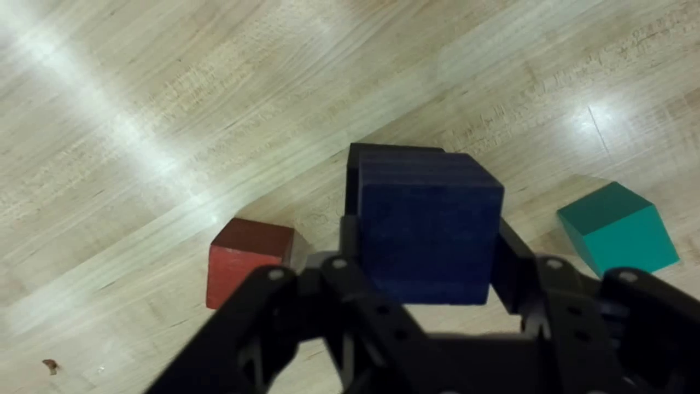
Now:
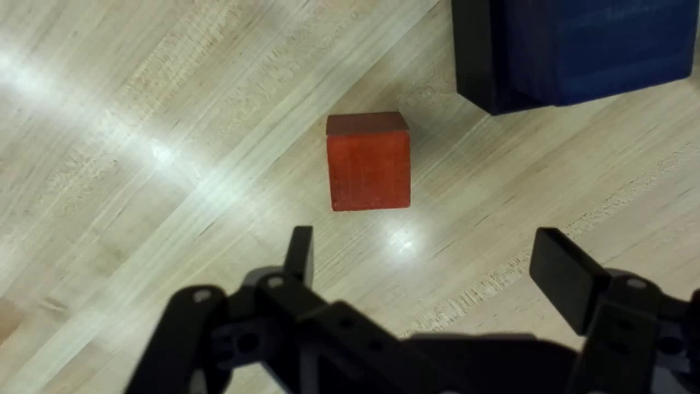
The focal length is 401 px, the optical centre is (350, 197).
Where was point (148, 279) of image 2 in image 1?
[44, 317]
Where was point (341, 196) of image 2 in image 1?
[214, 297]
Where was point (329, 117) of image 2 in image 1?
[232, 219]
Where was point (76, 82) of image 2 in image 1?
[21, 139]
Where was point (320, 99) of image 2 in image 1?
[229, 202]
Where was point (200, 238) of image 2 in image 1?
[100, 292]
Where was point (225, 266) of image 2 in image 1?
[117, 321]
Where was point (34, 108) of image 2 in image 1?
out of view
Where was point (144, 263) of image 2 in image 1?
[43, 302]
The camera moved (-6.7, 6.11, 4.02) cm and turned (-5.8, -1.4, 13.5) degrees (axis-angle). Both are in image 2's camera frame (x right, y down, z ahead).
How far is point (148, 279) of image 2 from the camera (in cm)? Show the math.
Match in image 1: (44, 317)
Lens distortion: small
Corrected for the turn = (44, 317) rotated by (5.8, 1.4, -13.5) degrees = (98, 336)
Disparity in y = 336 - 279 = 57 px
Pixels from centre = 336 - 197 = 139 px
Depth = (focal length * move down - pixels from centre * move ahead) / disparity = (401 * 6.11 - 139 * 4.02) / 57 = (2450.11 - 558.78) / 57 = 1891.33 / 57 = 33.2 cm
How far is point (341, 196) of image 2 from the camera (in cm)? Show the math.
Match in image 1: (214, 297)
Lens distortion: small
Corrected for the turn = (214, 297) rotated by (5.8, 1.4, -13.5) degrees = (249, 281)
Disparity in x = 249 - 341 = -92 px
Pixels from centre = 249 - 350 = -101 px
Depth = (focal length * move right - pixels from centre * move ahead) / disparity = (401 * (-6.7) - (-101) * 4.02) / (-92) = (-2686.7 - (-406.02)) / (-92) = -2280.68 / (-92) = 24.8 cm
